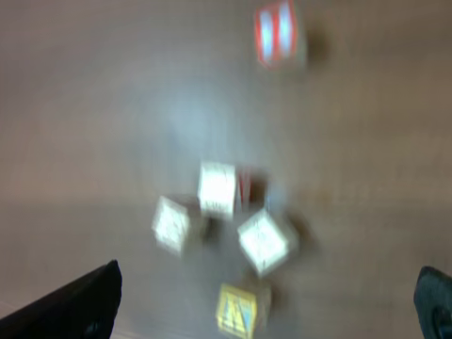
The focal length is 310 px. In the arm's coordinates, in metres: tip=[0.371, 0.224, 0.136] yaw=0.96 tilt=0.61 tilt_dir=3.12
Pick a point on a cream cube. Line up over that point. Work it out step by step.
Cream cube: at (267, 234)
Spot straight below the gripper: (338, 227)
Gap right in the picture: about -0.047 m
Gap up in the picture: about -0.003 m
Picture right, in the arm's axes = (cos(yaw), sin(yaw)) = (cos(0.96), sin(0.96)) = (0.574, 0.819)
Picture up, in the arm's axes = (-sin(yaw), cos(yaw)) = (-0.819, 0.574)
Move = gap right * picture right + gap up * picture up = -0.047 * (0.574, 0.819) + (-0.003) * (-0.819, 0.574) = (-0.025, -0.040) m
New position = tip + move = (0.371, 0.224) + (-0.025, -0.040) = (0.346, 0.184) m
Length of the move = sqrt((-0.025)^2 + (-0.040)^2) = 0.047 m
Lined up to begin with (within 0.02 m)? 0.047 >= 0.02, so no
